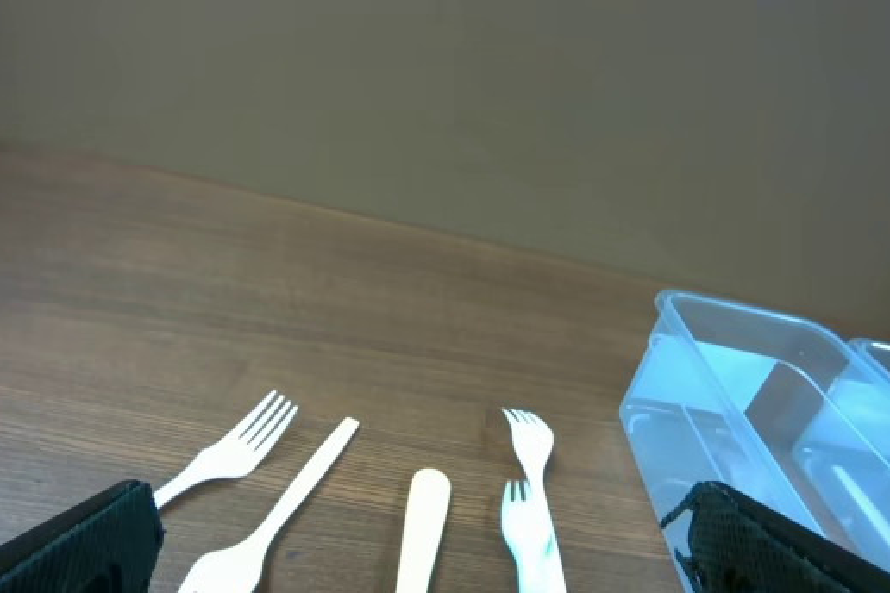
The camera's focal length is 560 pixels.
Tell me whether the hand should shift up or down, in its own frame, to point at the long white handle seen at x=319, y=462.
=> The gripper should go down.
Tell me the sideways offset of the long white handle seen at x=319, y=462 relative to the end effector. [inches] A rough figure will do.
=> Close to 2 inches left.
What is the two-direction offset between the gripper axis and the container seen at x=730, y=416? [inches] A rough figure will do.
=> You'd move 6 inches right and 4 inches down.
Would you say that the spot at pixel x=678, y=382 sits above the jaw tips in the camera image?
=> Yes.
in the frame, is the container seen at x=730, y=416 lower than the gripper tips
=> No.
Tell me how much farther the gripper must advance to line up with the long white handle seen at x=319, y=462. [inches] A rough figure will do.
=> 7 inches or so.
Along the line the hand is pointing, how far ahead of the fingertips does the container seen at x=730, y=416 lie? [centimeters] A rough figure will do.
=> Around 16 centimeters to go.
